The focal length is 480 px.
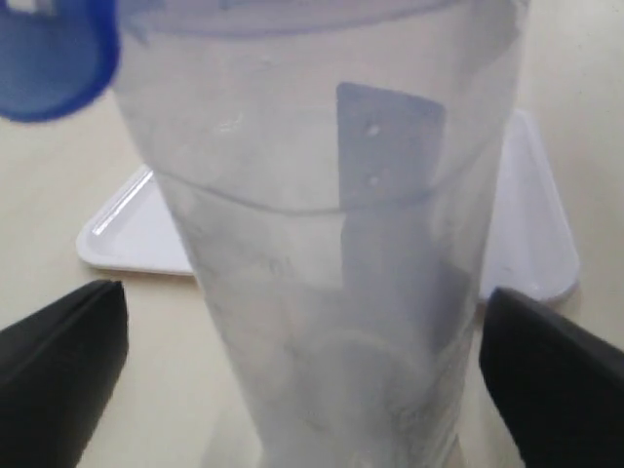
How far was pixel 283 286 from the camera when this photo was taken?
0.225m

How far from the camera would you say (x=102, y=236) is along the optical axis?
0.930 ft

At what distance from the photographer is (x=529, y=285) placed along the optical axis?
217 mm

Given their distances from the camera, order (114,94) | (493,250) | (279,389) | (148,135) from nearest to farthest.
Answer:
(279,389) < (493,250) < (148,135) < (114,94)

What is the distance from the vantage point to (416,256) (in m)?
0.238

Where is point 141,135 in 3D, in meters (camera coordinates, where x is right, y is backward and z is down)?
(-0.128, -0.366, -0.058)

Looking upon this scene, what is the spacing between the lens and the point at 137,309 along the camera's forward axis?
0.778ft

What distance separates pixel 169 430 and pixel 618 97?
0.362 metres

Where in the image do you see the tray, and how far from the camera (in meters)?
[147, 229], 0.285 meters

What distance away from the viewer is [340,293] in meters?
0.220

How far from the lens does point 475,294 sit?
0.216m

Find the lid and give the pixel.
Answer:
(54, 54)

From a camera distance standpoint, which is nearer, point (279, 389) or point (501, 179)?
point (279, 389)

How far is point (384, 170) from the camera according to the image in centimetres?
27.8

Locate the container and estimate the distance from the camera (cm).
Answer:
[331,253], 23.8 cm

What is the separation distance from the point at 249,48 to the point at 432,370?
0.225 metres

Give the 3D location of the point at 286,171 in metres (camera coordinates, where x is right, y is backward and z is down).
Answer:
(-0.014, -0.273, -0.023)

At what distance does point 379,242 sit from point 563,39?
1.098ft

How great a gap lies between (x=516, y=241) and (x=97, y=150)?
31.4cm

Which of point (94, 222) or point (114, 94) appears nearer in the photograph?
point (94, 222)
